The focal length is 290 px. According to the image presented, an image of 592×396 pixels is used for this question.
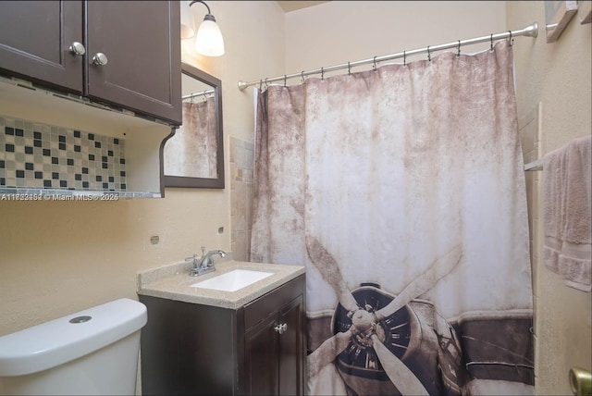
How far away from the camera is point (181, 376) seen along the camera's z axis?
116 cm

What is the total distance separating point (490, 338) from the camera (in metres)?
1.44

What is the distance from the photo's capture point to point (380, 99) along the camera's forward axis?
1.62 m

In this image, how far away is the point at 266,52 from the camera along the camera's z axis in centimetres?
224

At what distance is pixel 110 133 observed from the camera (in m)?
1.14

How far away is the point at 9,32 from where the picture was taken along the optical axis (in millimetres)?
639

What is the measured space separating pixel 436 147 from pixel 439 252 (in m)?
0.55

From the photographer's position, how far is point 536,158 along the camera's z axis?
4.16 feet

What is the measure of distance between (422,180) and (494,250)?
1.56 ft

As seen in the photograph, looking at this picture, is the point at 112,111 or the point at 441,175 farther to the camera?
the point at 441,175

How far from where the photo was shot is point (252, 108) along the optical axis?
2.05m

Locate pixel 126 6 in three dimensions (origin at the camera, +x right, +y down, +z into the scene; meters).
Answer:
(-0.52, -0.59, 0.90)

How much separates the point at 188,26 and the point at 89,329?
4.44ft

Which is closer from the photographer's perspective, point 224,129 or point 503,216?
point 503,216

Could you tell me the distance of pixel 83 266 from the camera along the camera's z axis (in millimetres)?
1037

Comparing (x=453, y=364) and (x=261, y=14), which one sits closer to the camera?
(x=453, y=364)

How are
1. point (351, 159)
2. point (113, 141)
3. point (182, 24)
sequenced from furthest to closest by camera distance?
point (351, 159) → point (182, 24) → point (113, 141)

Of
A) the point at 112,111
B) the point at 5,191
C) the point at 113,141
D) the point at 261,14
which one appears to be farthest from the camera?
the point at 261,14

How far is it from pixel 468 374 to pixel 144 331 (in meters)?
1.56

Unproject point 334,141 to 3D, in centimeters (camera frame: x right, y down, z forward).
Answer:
(23, -33, 171)

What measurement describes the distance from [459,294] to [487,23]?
6.00 feet

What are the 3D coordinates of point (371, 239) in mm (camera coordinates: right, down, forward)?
(427, 233, 1651)

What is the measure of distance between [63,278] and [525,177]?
202 cm
